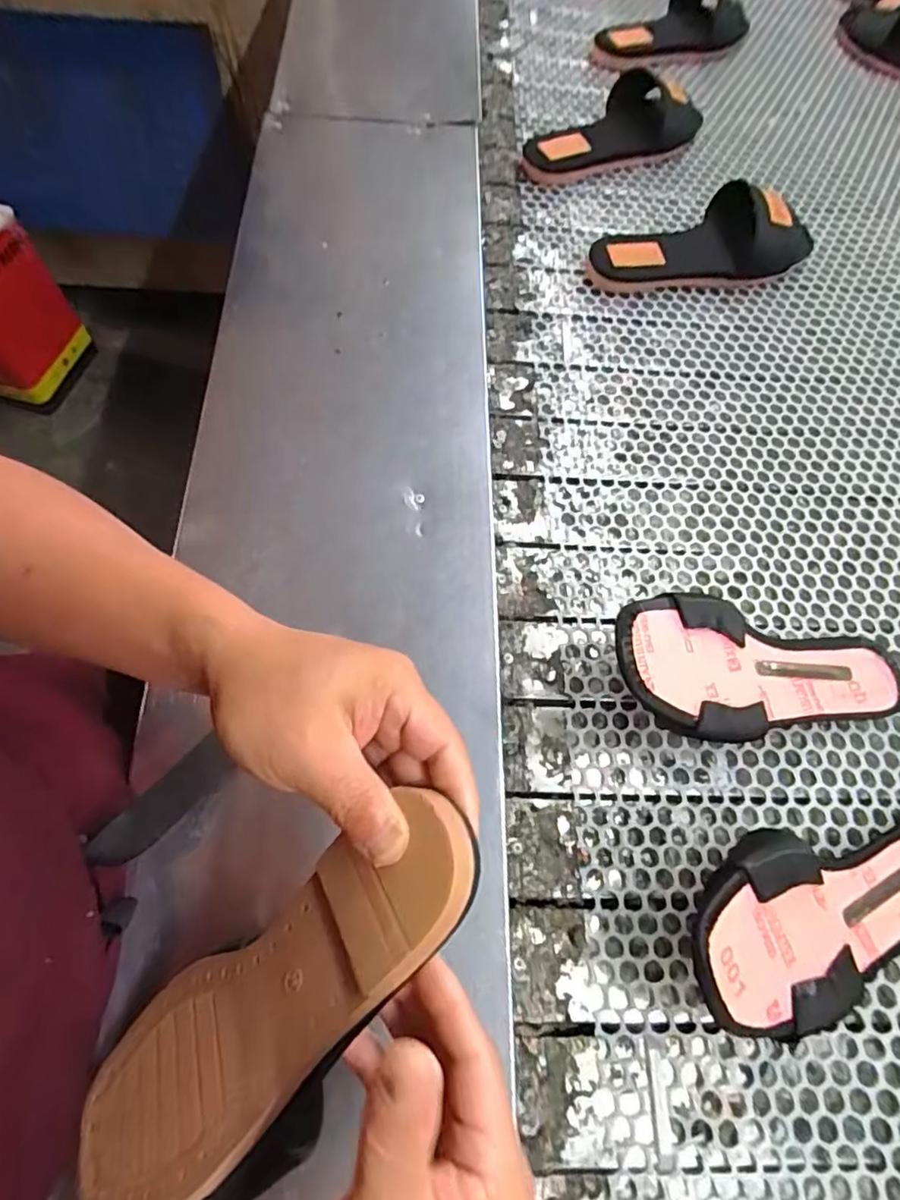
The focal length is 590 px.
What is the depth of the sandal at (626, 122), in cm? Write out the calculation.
Opposite edges: (537, 182), (676, 84)
Real size ≈ 19.5 cm
Size in the image = √((676 − 537)² + (182 − 84)²) = 170 px
Depth = focal length × real size / size in the image = 590 × 19.5 / 170 = 67.7 cm
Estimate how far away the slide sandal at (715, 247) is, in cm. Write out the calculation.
Opposite edges: (598, 288), (789, 204)
Real size ≈ 21.2 cm
Size in the image = √((789 − 598)² + (288 − 204)²) = 209 px
Depth = focal length × real size / size in the image = 590 × 21.2 / 209 = 59.8 cm
